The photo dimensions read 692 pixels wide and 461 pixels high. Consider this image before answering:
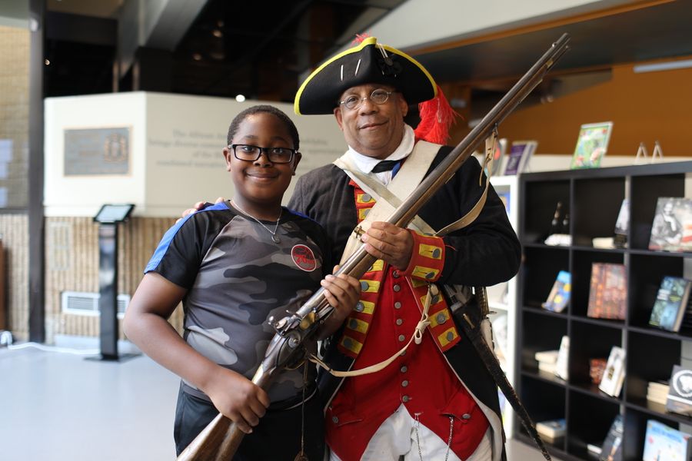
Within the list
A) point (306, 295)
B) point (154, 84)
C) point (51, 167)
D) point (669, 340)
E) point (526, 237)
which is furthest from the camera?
point (154, 84)

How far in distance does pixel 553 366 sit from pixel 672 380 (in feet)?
2.54

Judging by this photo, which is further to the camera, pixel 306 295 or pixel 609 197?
pixel 609 197

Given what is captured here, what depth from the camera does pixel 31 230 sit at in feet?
20.0

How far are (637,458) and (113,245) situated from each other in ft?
15.2

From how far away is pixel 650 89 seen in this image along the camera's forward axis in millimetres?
6320

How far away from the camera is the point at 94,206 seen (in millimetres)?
5930

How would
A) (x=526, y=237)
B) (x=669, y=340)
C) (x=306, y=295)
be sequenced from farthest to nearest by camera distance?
(x=526, y=237) → (x=669, y=340) → (x=306, y=295)

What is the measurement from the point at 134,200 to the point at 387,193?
15.9ft

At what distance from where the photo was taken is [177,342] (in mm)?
1211

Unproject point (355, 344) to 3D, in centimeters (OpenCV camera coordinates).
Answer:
(2, 29, 150)

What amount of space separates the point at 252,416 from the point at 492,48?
5.25m

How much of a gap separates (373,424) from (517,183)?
259 cm

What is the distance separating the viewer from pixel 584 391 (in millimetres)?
3281

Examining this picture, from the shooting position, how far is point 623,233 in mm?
3162

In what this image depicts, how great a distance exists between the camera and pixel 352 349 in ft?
4.93

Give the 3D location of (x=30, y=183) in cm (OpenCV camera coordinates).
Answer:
(-330, -49, 611)

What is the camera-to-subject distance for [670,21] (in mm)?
4621

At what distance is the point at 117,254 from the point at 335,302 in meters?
4.92

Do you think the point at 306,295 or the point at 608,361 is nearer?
the point at 306,295

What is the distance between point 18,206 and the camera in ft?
20.4

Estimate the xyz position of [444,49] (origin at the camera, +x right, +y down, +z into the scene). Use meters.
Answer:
(1.00, -1.83, 5.89)
